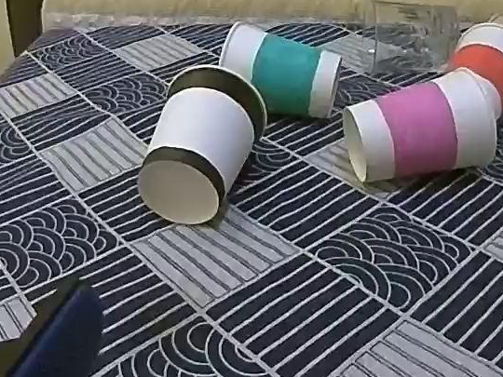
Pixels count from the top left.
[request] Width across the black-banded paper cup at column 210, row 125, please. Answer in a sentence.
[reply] It measures about 6.2 centimetres.
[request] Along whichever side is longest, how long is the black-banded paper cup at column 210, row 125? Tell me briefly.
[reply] around 11.0 centimetres
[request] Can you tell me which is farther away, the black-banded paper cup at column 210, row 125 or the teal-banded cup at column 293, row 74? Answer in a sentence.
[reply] The teal-banded cup is further.
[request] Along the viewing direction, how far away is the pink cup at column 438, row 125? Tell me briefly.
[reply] Roughly 37.8 centimetres from the viewpoint.
